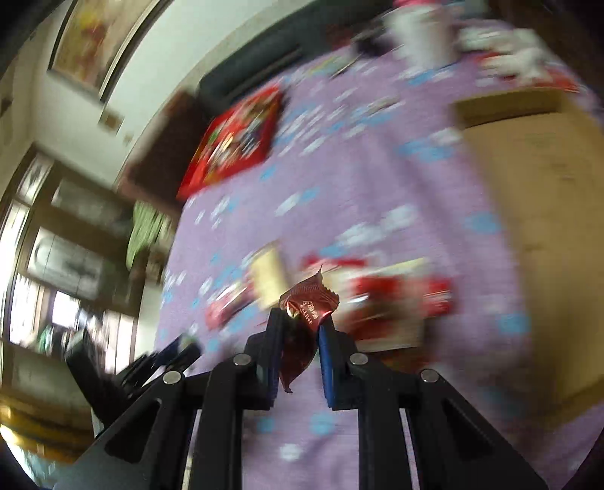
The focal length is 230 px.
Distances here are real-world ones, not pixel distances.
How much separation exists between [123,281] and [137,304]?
0.369 metres

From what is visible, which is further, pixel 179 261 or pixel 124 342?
pixel 124 342

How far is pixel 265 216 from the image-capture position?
1.037 feet

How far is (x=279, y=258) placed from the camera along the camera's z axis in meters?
0.268

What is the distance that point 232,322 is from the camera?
0.281 metres

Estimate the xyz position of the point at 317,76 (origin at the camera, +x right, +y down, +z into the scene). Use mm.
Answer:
(37, -384, 394)

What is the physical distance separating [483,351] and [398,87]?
34.6 centimetres

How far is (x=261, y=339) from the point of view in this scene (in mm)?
93

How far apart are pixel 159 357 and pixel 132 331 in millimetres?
3174

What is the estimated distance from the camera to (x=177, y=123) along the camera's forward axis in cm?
125.5

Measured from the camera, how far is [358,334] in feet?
0.533

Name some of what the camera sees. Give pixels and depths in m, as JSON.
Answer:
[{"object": "dark red foil packet", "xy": [307, 305], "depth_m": 0.115}]

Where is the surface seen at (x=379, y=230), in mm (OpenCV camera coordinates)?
(76, -22, 212)

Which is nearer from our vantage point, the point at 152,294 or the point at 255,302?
the point at 255,302

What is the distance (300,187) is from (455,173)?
0.191 metres

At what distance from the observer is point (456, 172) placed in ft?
0.591

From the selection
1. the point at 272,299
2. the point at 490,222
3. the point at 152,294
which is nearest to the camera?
the point at 490,222

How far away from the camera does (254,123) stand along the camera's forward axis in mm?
418
